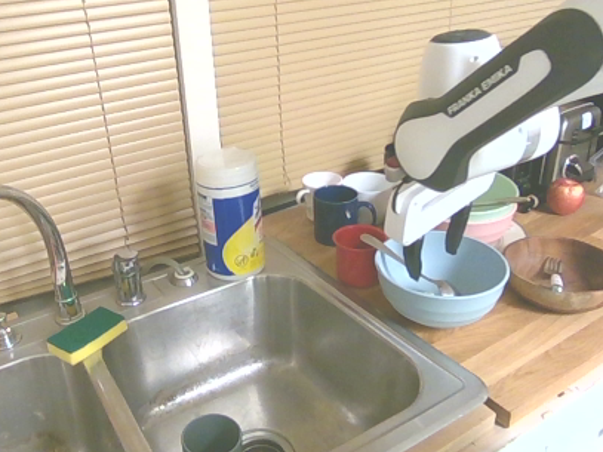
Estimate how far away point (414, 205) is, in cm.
73.2
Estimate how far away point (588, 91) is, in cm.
46.5
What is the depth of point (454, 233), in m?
0.86
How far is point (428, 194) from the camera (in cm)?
74.4
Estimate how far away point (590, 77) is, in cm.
45.0
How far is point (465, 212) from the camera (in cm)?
83.9
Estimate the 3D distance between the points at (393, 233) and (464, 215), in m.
0.15
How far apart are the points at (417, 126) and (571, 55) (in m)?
0.17
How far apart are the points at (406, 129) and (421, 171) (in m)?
0.05
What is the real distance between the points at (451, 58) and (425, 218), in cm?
21.2
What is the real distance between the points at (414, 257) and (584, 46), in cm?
42.1
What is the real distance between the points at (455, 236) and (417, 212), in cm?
15.6
